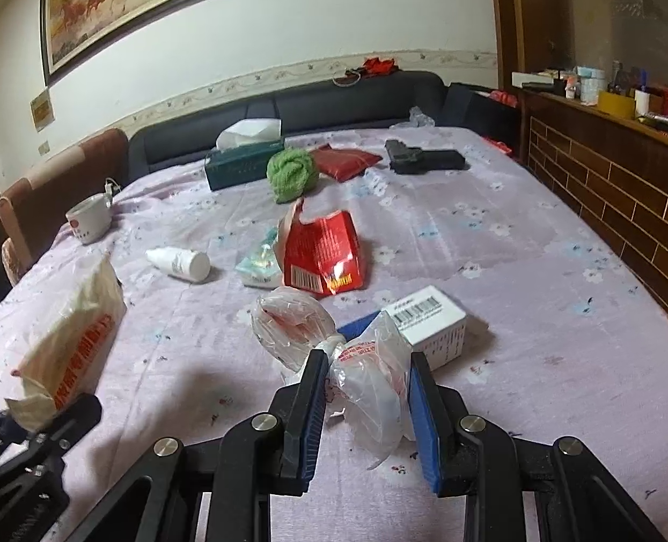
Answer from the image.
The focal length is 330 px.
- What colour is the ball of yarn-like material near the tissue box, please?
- It is green.
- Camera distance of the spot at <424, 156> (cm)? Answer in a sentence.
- That's 46.8 centimetres.
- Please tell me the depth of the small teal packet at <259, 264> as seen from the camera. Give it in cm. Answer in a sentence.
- The camera is 27.9 centimetres from the small teal packet at <259, 264>.
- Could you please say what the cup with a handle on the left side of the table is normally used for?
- It is normally used for drinking beverages such as tea or coffee.
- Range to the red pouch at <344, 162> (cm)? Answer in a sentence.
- Its depth is about 49.7 centimetres.
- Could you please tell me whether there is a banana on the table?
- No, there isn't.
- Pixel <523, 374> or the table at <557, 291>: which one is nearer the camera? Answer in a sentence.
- It looks like pixel <523, 374> is nearer.
